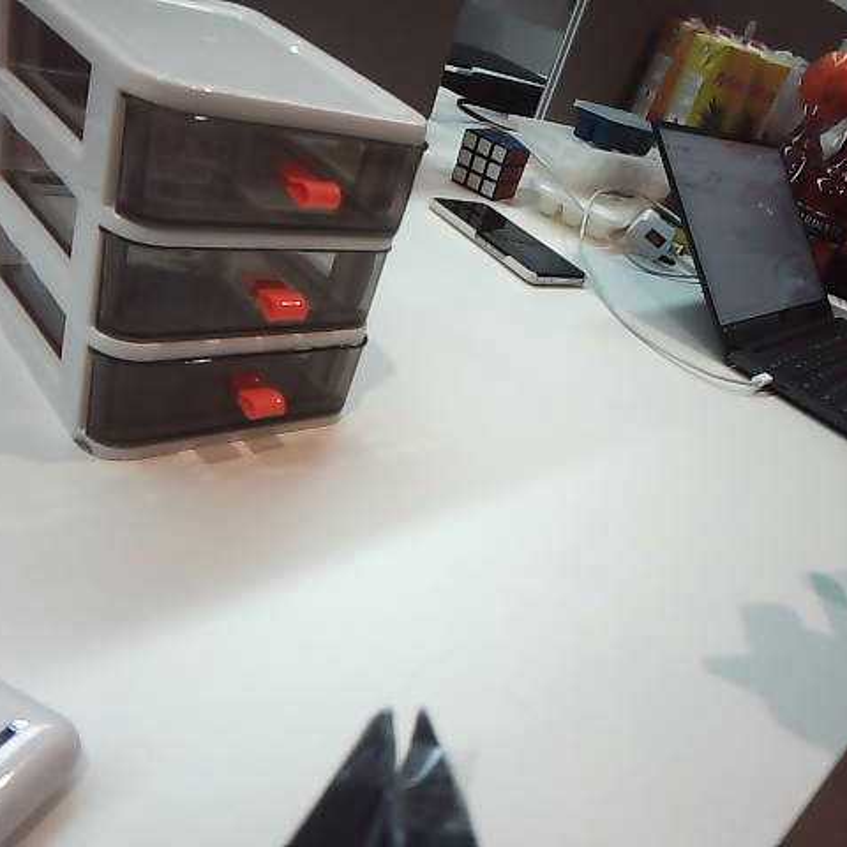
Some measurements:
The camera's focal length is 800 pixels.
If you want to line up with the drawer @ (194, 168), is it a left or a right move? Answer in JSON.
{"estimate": "left"}
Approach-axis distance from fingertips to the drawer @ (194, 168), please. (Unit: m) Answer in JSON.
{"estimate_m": 0.222}
